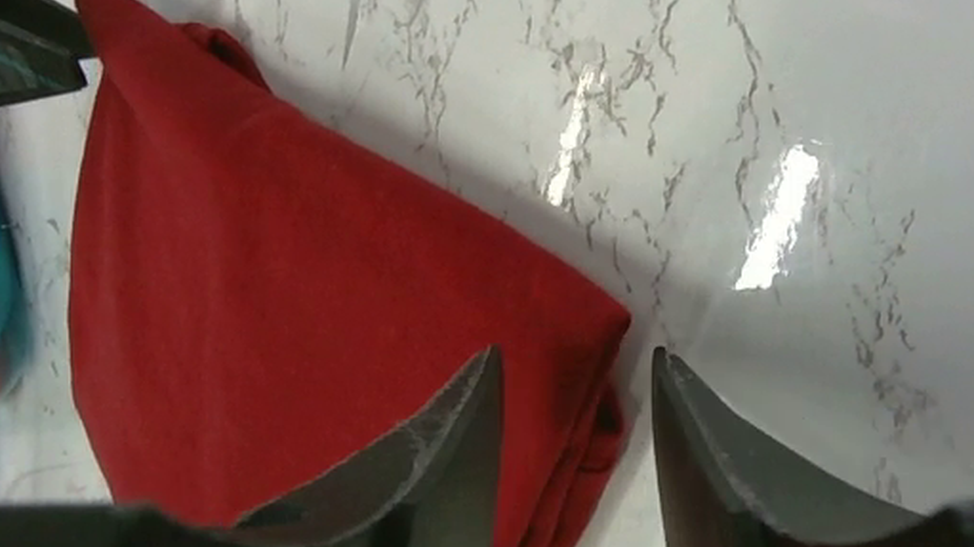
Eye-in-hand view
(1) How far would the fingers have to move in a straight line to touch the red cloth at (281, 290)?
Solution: 11 cm
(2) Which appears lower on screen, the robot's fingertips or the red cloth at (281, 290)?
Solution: the robot's fingertips
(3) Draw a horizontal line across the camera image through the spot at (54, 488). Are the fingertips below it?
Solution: no
